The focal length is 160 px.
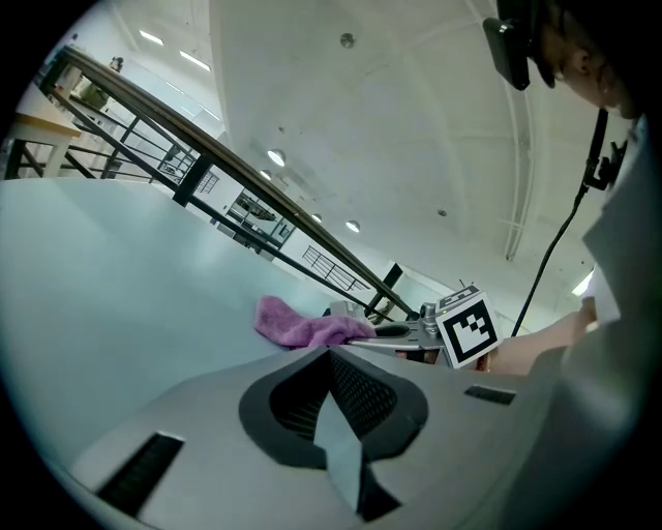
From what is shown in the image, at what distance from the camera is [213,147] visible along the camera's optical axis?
41.5 cm

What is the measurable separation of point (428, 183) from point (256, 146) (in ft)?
16.318

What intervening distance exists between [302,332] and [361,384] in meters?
0.162

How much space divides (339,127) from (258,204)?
190.28 inches

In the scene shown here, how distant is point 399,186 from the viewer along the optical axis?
120.76 inches

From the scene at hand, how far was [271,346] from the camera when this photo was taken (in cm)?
20.7

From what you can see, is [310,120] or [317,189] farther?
[317,189]

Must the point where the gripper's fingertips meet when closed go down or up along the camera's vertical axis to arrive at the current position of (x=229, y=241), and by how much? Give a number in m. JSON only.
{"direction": "up", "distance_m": 0.130}

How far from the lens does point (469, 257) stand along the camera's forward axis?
322.4 centimetres

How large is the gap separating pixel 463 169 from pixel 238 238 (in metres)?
7.549

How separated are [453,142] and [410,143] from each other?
2.435ft

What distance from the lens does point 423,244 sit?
4.002 m

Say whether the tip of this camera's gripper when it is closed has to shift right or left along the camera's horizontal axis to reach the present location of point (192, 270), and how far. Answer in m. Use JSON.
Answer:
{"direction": "left", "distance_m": 0.236}

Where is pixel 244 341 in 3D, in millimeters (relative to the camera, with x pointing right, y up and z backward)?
(-110, -99, -176)

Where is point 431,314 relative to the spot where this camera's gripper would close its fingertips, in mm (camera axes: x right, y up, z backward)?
(129, -13, -75)

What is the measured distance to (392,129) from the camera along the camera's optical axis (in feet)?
6.918

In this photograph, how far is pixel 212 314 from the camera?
0.568 feet

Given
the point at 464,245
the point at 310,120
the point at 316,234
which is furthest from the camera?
the point at 464,245

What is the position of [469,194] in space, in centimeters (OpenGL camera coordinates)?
(251.8, 128.6, -214.1)

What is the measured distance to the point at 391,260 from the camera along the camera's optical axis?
5.404 meters

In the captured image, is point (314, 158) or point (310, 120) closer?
point (310, 120)

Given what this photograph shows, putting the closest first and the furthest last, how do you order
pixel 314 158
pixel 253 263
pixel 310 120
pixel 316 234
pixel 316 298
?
pixel 253 263, pixel 316 298, pixel 316 234, pixel 310 120, pixel 314 158

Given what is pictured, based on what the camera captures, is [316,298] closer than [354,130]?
Yes

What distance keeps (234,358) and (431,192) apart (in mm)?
3670

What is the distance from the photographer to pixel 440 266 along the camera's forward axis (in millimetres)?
4078

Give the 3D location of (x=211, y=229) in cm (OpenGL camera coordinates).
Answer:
(-38.9, 11.7, -43.6)

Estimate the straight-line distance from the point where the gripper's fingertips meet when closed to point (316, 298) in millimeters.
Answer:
509
